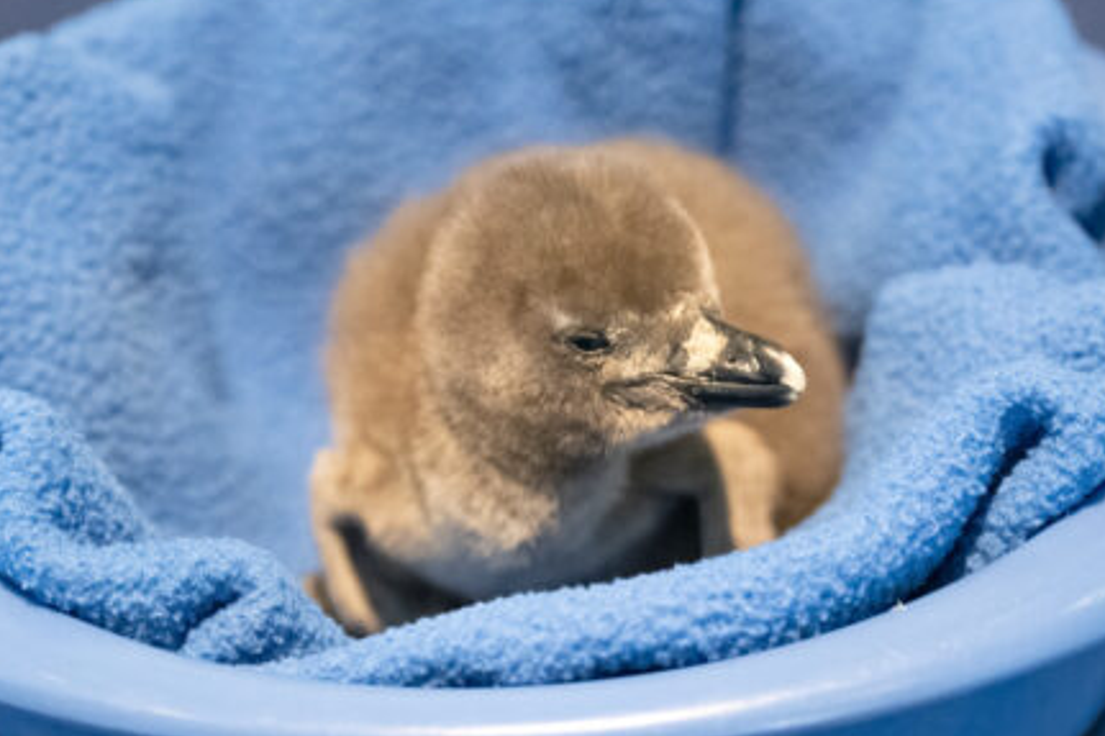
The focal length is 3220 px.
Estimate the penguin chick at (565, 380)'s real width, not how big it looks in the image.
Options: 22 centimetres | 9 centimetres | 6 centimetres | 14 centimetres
9 centimetres
